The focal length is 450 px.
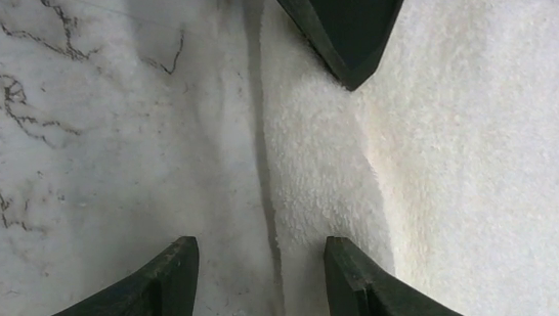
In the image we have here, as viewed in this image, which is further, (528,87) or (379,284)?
(528,87)

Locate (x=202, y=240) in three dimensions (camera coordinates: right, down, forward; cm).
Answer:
(-2.7, 2.9, 15.4)

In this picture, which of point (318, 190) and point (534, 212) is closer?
point (318, 190)

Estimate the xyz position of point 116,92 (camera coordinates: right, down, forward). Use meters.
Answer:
(-0.053, -0.021, 0.145)

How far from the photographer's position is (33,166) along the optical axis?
136 millimetres

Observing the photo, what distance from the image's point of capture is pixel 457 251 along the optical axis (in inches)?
6.87

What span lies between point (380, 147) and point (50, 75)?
0.368 feet

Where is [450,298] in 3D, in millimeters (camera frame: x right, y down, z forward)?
(69, 56, 173)

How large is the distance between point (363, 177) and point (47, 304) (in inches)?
4.39

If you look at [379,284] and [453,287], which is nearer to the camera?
[379,284]

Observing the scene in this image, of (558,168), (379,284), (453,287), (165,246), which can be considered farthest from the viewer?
(558,168)

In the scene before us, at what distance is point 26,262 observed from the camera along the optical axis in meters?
0.134

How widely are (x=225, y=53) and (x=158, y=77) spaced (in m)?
0.025

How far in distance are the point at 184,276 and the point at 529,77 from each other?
16.1 centimetres

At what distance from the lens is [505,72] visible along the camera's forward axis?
0.593ft

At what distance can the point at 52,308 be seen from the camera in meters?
0.136

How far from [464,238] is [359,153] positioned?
60 mm

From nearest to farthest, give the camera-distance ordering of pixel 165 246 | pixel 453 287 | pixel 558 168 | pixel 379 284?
pixel 379 284 < pixel 165 246 < pixel 453 287 < pixel 558 168

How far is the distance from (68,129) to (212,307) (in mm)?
77

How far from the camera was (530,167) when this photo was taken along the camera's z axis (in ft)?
0.618

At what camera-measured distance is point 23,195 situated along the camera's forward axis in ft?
0.442

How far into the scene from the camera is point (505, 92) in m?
0.181

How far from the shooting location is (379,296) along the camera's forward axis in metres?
0.089
